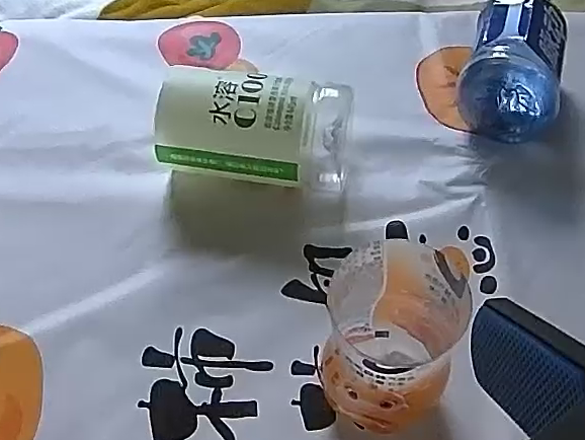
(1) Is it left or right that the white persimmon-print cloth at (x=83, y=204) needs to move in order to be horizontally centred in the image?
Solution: right
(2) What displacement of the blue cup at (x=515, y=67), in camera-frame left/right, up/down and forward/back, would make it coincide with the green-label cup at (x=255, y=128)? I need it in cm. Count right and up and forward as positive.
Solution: [-15.6, -3.7, -1.8]
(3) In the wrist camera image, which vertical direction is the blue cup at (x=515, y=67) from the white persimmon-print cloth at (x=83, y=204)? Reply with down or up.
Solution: up
